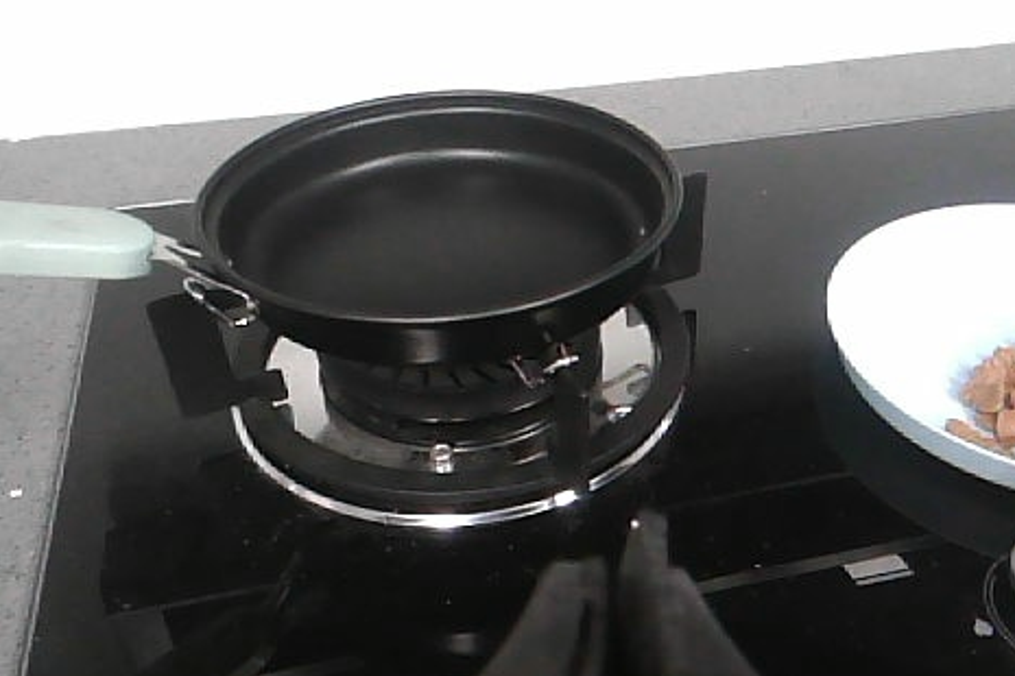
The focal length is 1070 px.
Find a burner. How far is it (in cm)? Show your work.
Location: (404, 459)
Edges: (242, 446), (680, 393)
Size in the image = sqrt((680 - 242)^2 + (446 - 393)^2) = 441 px
Physical size: about 16.0 cm
Distance = focal length * physical size / size in the image = 1070 * 16.0 / 441 = 38.8 cm
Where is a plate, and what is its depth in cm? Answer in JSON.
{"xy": [944, 284], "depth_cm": 46.7}
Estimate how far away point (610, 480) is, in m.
0.379
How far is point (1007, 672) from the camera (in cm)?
32.1
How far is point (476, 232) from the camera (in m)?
0.392
